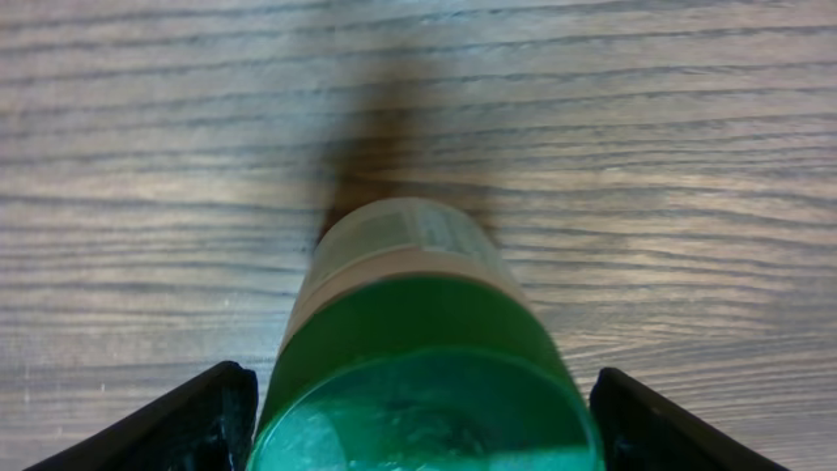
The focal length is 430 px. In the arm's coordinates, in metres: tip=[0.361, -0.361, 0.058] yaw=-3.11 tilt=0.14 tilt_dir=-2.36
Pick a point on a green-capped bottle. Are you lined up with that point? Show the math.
Green-capped bottle: pixel (412, 326)
Spot straight below the gripper: (415, 386)
Error right in the picture ≈ -0.002 m
Error up in the picture ≈ 0.023 m
Picture right, in the arm's axes = (cos(yaw), sin(yaw)) = (cos(-3.11), sin(-3.11)) = (-1.000, -0.032)
Picture up, in the arm's axes = (-sin(yaw), cos(yaw)) = (0.032, -1.000)
Move = error right * picture right + error up * picture up = -0.002 * (-1.000, -0.032) + 0.023 * (0.032, -1.000) = (0.003, -0.023) m
Goal = tip + move = (0.361, -0.361) + (0.003, -0.023) = (0.364, -0.384) m
Distance to move = sqrt(0.003^2 + (-0.023)^2) = 0.023 m
Lined up (within 0.02 m)? 0.023 >= 0.02, so no
